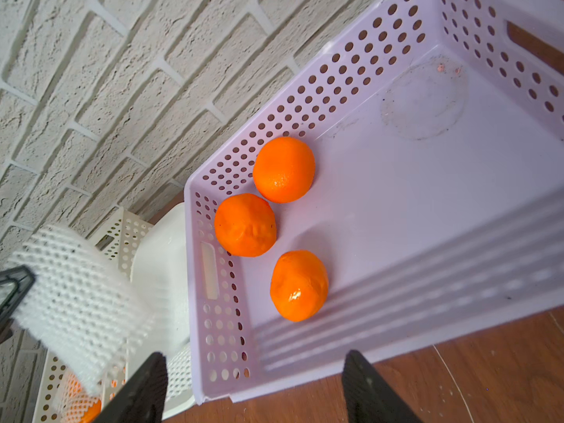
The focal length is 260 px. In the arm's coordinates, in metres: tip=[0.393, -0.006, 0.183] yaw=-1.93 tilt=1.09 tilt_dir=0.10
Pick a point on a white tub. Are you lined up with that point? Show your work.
White tub: at (161, 271)
Where the gripper would land if it went straight down: (396, 362)
Gap right in the image ≈ -0.334 m
Gap up in the image ≈ 0.121 m
Image right, in the arm's axes = (cos(yaw), sin(yaw)) = (cos(-1.93), sin(-1.93)) = (-0.352, -0.936)
Image up, in the arm's axes = (-sin(yaw), cos(yaw)) = (0.936, -0.352)
Move = gap right · image right + gap up · image up = -0.334 · (-0.352, -0.936) + 0.121 · (0.936, -0.352) = (0.231, 0.270) m
New position = tip + move = (0.393, -0.006) + (0.231, 0.270) = (0.624, 0.264) m
Length of the move = √(0.231² + 0.270²) = 0.355 m
Lined up (within 0.02 m)? 0.355 ≥ 0.02, so no
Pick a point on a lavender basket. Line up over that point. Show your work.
Lavender basket: at (360, 59)
Where the gripper would land if it went straight down: (396, 362)
Gap right in the image ≈ 0.035 m (as if seen from straight overhead; perspective puts the point's pixel left of the landing spot)
Gap up in the image ≈ 0.261 m
Image right, in the arm's axes = (cos(yaw), sin(yaw)) = (cos(-1.93), sin(-1.93)) = (-0.352, -0.936)
Image up, in the arm's axes = (-sin(yaw), cos(yaw)) = (0.936, -0.352)
Move = gap right · image right + gap up · image up = 0.035 · (-0.352, -0.936) + 0.261 · (0.936, -0.352) = (0.232, -0.125) m
New position = tip + move = (0.393, -0.006) + (0.232, -0.125) = (0.625, -0.131) m
Length of the move = √(0.232² + (-0.125)²) = 0.264 m
Lined up before moving (within 0.02 m)? 0.264 ≥ 0.02, so no
